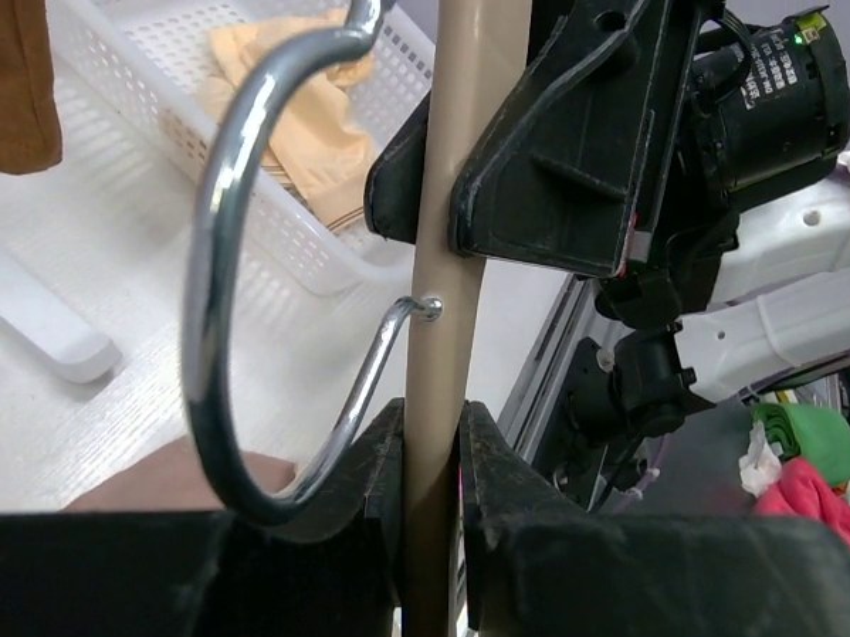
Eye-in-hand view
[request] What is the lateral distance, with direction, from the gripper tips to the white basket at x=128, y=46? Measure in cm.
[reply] left 18.8
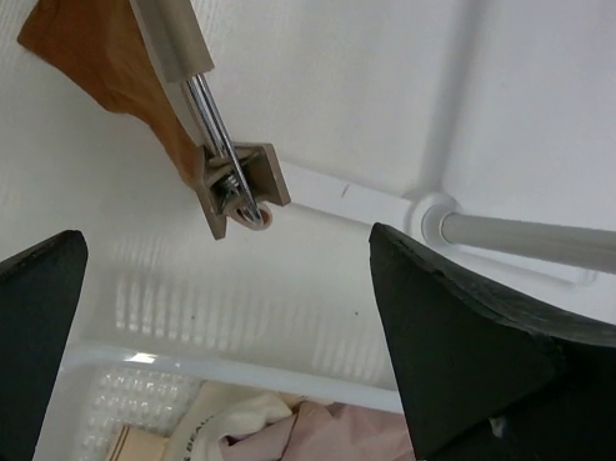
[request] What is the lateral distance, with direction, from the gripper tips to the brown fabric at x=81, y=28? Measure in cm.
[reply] left 10.9
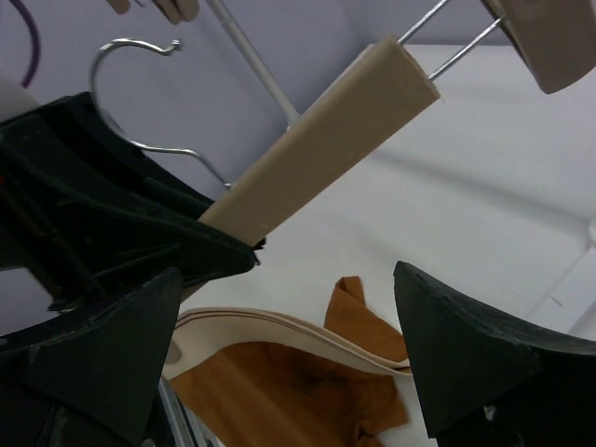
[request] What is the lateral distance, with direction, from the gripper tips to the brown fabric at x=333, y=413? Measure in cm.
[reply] right 3.9
